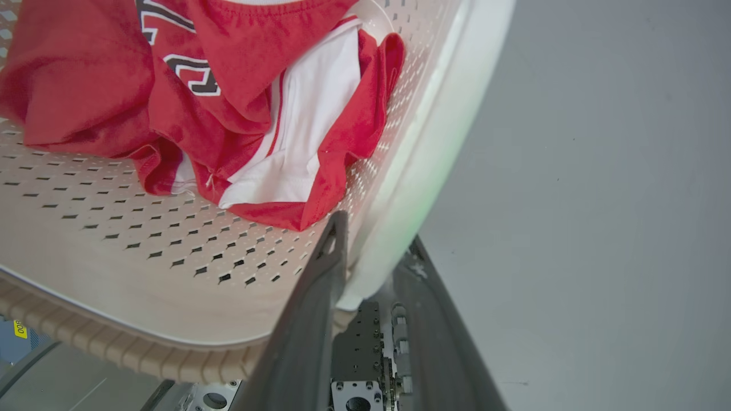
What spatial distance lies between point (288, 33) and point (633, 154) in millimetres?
467

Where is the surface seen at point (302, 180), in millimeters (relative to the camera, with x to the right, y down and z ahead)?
(-46, -17, 213)

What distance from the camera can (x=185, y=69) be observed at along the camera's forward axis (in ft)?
0.624

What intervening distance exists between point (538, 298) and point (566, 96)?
0.293 meters

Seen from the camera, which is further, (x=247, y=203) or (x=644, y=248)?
(x=644, y=248)

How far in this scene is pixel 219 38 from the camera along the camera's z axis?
0.182 metres

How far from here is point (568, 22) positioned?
13.61 inches

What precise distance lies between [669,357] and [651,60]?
1.521 ft

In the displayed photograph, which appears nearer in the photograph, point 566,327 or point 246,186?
point 246,186

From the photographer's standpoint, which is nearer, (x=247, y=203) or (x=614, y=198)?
(x=247, y=203)

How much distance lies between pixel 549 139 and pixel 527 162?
0.041 metres

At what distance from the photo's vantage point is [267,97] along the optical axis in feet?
0.660

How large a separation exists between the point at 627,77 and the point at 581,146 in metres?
0.105

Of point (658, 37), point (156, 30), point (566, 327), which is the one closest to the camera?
point (156, 30)

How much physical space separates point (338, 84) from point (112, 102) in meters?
0.161

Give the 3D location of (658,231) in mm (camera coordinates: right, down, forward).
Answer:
(429, 42, 391)

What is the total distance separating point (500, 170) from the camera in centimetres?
38.8

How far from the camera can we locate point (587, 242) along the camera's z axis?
1.319 feet

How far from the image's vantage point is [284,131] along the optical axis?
0.209 meters

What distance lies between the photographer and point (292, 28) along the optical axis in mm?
186

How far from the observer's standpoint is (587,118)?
0.370 metres

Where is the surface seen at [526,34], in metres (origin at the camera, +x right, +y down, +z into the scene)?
(0.208, -0.214, 0.351)

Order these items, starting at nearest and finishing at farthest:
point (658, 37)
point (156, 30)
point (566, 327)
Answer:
1. point (156, 30)
2. point (658, 37)
3. point (566, 327)
